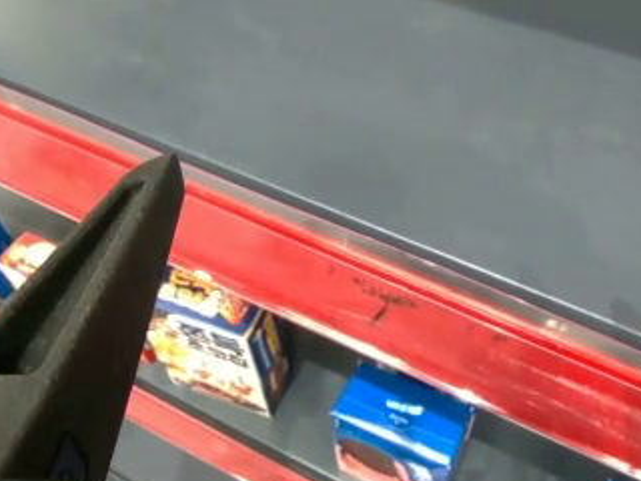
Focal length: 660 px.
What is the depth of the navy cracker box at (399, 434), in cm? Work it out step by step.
Actual size ≈ 9.3 cm
Edges: (336, 403), (458, 464)
Size in pixels = √((458 − 336)² + (464 − 403)²) = 136 px
Distance from the camera = focal length × actual size ÷ size in pixels = 660 × 9.3 ÷ 136 = 45.1 cm
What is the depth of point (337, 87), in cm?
30.4
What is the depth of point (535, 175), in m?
0.280
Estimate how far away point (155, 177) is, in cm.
11.0
